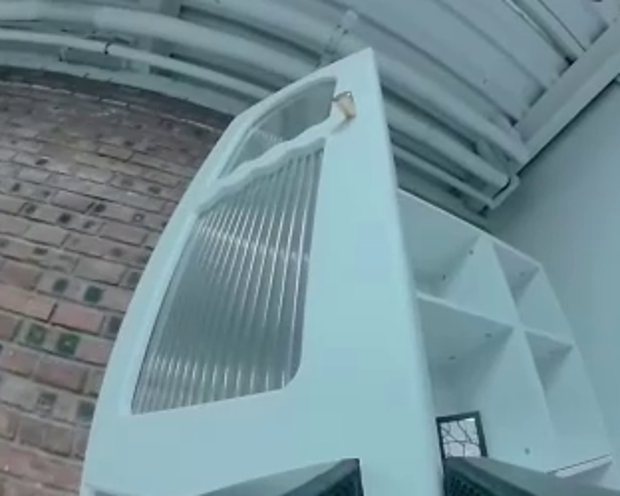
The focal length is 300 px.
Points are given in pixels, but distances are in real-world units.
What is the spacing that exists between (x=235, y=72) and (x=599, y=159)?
1.61 meters

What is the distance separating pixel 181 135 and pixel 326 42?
23.10 inches

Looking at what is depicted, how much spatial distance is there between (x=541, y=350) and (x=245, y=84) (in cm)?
136.8

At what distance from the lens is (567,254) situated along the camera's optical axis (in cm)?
101.6

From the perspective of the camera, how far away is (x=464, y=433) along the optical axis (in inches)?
20.30

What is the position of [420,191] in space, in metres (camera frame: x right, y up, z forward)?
(0.551, 0.308, 1.491)

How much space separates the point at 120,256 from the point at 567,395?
118.8 centimetres

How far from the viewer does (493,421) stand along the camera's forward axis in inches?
19.40

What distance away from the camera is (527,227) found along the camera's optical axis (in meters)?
1.30

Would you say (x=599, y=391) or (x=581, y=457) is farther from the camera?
(x=599, y=391)

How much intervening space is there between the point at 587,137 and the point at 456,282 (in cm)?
118.3

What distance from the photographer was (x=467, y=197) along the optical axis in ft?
5.19

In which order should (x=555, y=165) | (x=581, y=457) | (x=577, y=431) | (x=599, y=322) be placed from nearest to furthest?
(x=581, y=457)
(x=577, y=431)
(x=599, y=322)
(x=555, y=165)

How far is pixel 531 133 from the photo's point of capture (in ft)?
4.31

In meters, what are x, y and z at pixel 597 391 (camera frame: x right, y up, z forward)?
(1.017, -0.487, 0.671)

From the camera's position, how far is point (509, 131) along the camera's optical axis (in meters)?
1.34

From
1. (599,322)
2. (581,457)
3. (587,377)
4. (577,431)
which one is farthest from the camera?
(599,322)

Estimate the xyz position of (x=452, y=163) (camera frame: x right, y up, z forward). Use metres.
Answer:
(0.656, 0.432, 1.343)

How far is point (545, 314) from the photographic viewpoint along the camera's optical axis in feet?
2.36

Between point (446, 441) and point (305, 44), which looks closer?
point (446, 441)

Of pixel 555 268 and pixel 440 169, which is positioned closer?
pixel 555 268

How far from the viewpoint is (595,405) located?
0.46 meters

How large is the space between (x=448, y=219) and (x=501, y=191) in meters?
0.88
